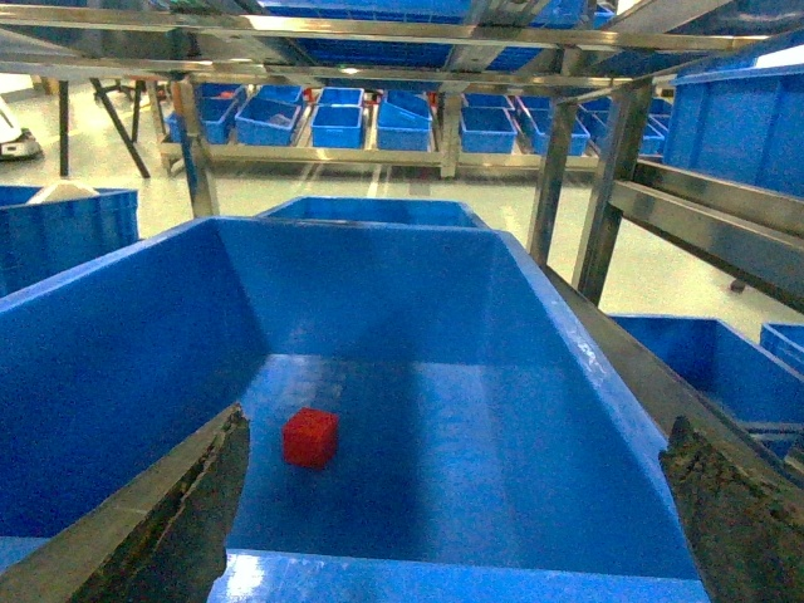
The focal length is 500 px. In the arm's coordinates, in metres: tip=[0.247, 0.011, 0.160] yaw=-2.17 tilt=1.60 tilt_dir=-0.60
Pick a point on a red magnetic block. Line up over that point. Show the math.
Red magnetic block: at (310, 430)
Spot straight below the gripper: (443, 602)
Gap right in the image ~ -0.093 m
Gap up in the image ~ 0.241 m
Image right, in the arm's axes = (cos(yaw), sin(yaw)) = (cos(-2.17), sin(-2.17)) = (-0.564, -0.826)
Image up, in the arm's axes = (-sin(yaw), cos(yaw)) = (0.826, -0.564)
Move = gap right * image right + gap up * image up = -0.093 * (-0.564, -0.826) + 0.241 * (0.826, -0.564) = (0.252, -0.059) m
Target = tip + move = (0.247, 0.011) + (0.252, -0.059) = (0.499, -0.048) m
Distance to move = sqrt(0.252**2 + (-0.059)**2) = 0.259 m
Lined up already (within 0.02 m)? 0.259 >= 0.02, so no
